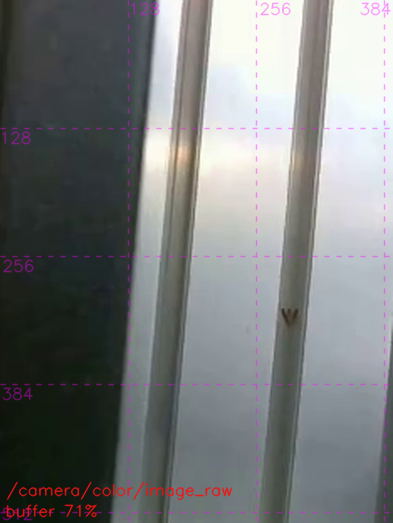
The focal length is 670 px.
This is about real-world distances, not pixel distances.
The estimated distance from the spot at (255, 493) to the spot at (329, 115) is 13 cm.
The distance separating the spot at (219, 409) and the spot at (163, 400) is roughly 2 cm.
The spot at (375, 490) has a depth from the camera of 23 cm.
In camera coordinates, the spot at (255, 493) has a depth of 22 cm.
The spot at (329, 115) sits 23 cm from the camera.
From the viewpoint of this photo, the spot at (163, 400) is 22 cm away.
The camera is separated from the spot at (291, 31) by 23 cm.
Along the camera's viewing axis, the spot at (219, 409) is 22 cm out.
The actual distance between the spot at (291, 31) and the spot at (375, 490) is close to 15 cm.
